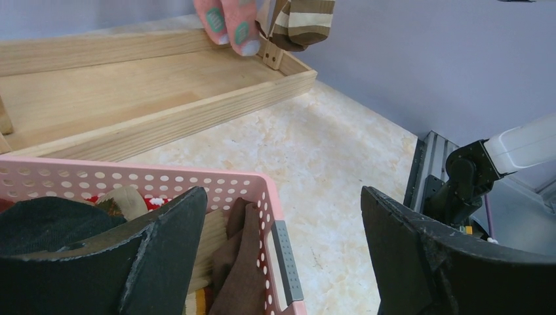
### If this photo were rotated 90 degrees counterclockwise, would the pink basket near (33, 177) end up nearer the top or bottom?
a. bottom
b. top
a

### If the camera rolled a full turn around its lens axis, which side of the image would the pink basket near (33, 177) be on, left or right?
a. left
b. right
a

